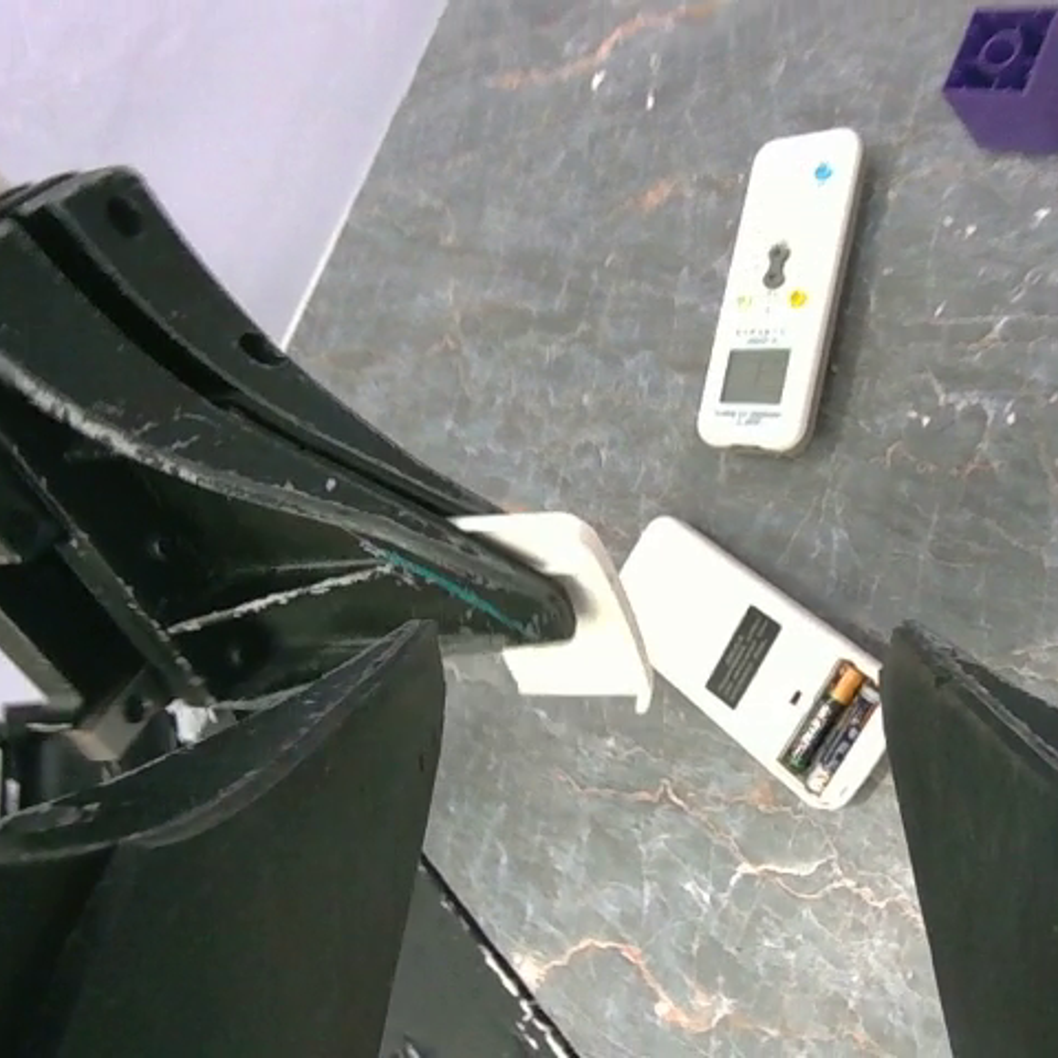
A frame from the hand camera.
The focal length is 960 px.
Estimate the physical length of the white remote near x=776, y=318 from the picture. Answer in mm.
131
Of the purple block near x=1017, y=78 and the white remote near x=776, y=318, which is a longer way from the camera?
white remote
